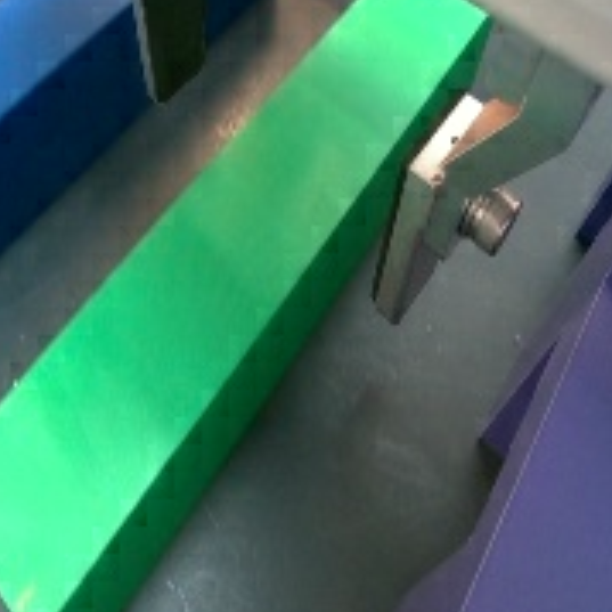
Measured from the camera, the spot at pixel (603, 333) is 10.1 cm away.
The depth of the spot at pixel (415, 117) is 16.3 cm.
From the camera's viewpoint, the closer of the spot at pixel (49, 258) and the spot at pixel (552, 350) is the spot at pixel (552, 350).
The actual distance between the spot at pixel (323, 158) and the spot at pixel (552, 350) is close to 6.9 cm.
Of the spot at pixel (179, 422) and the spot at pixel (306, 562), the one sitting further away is the spot at pixel (306, 562).
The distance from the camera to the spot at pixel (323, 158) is 15.2 cm.
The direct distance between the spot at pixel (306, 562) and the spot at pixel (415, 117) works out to 10.1 cm.
